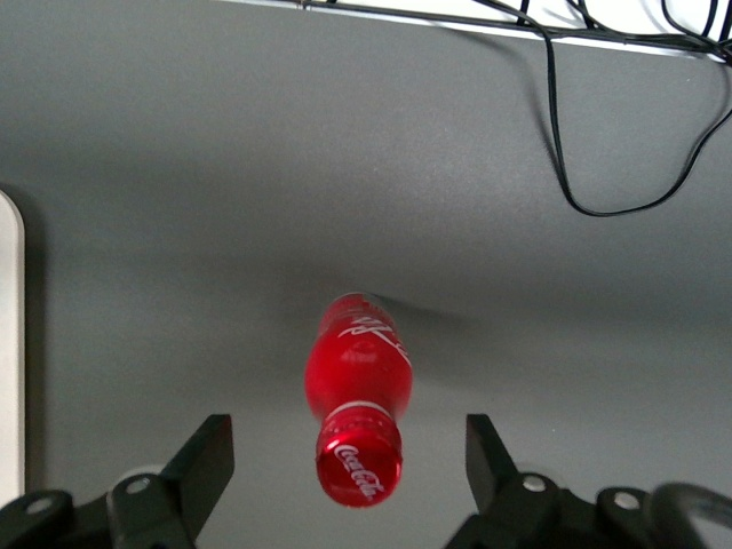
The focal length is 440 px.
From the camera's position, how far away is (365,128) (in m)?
0.300

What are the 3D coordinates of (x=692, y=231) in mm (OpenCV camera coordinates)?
(235, -32, 320)

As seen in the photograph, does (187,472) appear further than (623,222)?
No

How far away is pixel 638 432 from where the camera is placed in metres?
0.336

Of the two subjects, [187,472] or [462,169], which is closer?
[187,472]

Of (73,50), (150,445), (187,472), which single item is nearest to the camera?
(187,472)

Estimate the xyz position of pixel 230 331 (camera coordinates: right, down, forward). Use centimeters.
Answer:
(-10.0, 4.0, 31.2)

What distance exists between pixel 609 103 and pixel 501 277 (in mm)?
143

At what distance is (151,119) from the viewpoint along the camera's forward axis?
0.293 m

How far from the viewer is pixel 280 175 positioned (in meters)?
0.301

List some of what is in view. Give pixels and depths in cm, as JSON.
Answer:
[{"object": "small red coke bottle", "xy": [356, 402], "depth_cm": 14.8}]

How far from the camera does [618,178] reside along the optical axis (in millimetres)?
313

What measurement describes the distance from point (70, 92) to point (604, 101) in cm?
36.3

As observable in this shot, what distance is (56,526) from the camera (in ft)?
0.299

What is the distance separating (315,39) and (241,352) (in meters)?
0.221

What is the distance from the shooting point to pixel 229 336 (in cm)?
31.2

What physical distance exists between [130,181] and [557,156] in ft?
0.965

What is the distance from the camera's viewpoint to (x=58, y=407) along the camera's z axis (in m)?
0.313
